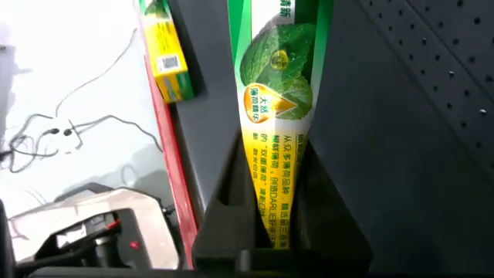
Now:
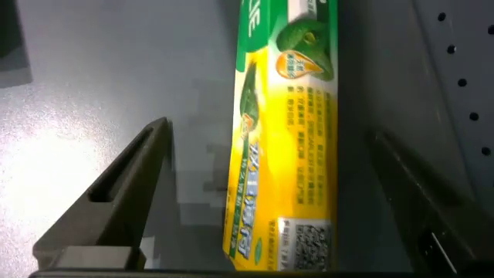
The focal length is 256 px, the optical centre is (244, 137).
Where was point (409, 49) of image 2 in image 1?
[387, 64]
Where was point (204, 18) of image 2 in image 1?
hidden
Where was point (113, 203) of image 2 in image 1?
on the gripper
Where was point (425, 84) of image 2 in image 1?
[402, 80]
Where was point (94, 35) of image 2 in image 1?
[230, 81]
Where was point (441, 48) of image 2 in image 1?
[404, 59]
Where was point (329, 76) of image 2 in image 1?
moved
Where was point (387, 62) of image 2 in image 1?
[373, 72]
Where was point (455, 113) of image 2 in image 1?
[425, 91]
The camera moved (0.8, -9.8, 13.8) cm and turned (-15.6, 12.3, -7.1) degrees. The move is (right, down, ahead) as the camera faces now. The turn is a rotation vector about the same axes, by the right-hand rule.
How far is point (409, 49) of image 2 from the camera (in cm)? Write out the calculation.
Same point in image 1: (387, 64)
Lens distortion: small
With the camera's turn undone = (387, 64) rotated by (15.6, -12.3, 7.1) degrees = (345, 8)
Shift in x = 345 - 409 = -64 px
Pixels from centre = 345 - 244 = 101 px
Depth = (focal length * move right - pixels from centre * move ahead) / shift = (256 * 0.8 - 101 * 13.8) / (-64) = (204.8 - 1393.8) / (-64) = -1189 / (-64) = 18.6 cm
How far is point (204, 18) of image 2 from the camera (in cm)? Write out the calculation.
Same point in image 1: hidden, so can't triangulate
Estimated depth ≈ 14.4 cm
